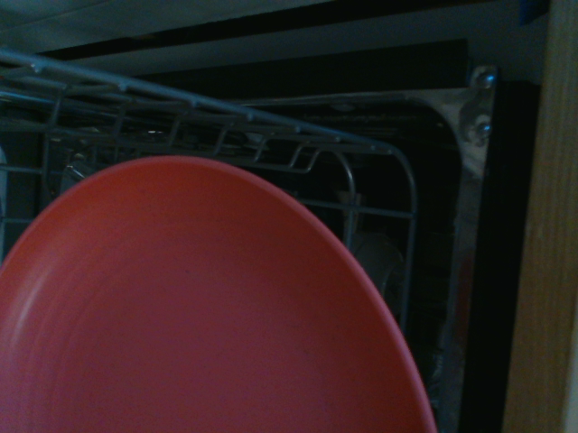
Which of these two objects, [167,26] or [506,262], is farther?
[167,26]

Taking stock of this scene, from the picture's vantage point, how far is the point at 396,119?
0.360 m

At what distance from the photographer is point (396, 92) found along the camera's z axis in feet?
1.093

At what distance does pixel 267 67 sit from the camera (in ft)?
1.326

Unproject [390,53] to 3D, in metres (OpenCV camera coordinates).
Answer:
(0.060, -0.095, 0.332)

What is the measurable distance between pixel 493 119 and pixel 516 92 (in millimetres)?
20

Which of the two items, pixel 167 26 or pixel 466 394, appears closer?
pixel 466 394

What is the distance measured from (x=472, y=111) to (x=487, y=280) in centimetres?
9.4

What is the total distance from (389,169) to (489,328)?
134 mm

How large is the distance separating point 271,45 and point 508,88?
18.1 centimetres

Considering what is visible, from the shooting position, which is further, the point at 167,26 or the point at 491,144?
the point at 167,26

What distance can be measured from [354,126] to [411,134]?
0.144 ft

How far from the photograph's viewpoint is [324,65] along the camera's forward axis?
0.371 meters

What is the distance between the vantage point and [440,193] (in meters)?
0.366

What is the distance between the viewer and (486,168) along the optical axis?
29.8 cm

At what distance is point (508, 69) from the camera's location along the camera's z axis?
0.302m

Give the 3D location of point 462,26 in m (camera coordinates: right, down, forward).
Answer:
(0.098, -0.106, 0.315)

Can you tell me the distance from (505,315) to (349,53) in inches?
7.29

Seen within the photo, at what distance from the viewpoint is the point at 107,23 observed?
1.440ft

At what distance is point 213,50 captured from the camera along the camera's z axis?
0.449 m

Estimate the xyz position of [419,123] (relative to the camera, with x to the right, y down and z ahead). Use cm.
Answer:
(8.3, -5.7, 35.2)
